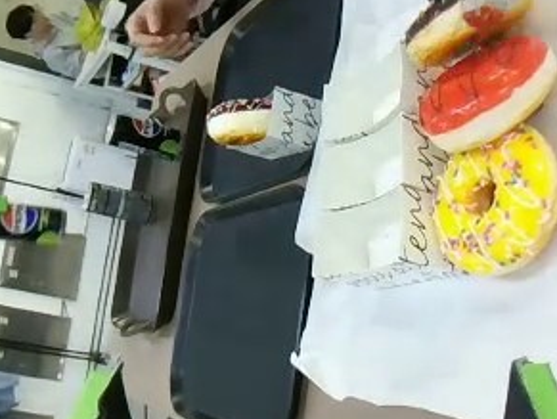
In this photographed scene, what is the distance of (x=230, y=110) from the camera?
692 mm

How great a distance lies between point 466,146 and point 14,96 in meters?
5.165

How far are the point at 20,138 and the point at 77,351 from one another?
164.9 cm

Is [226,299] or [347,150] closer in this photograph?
[347,150]

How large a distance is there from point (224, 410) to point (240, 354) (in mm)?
65

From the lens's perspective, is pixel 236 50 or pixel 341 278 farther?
pixel 236 50

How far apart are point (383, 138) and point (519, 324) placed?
16.5 centimetres

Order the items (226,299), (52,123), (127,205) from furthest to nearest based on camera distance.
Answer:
(52,123)
(127,205)
(226,299)

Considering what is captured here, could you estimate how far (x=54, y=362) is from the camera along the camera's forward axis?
14.744 feet

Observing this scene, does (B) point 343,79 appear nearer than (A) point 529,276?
No

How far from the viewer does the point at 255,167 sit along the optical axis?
0.804 metres

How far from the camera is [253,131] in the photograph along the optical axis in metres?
0.671

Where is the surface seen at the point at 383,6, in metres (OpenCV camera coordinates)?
(0.089, -0.172, 0.567)

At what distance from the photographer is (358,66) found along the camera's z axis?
1.799ft

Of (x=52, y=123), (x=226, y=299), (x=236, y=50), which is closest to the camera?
(x=226, y=299)

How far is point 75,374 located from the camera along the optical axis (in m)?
4.519

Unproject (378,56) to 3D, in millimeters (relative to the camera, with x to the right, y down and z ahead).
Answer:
(79, -122, 542)

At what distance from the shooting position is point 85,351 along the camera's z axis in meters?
4.574

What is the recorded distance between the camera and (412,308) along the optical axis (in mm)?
460

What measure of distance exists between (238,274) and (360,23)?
0.328 metres

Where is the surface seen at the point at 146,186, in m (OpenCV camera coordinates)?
(-0.231, -0.039, 1.198)

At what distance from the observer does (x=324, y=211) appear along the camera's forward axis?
0.532m

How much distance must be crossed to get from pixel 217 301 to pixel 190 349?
0.300 feet
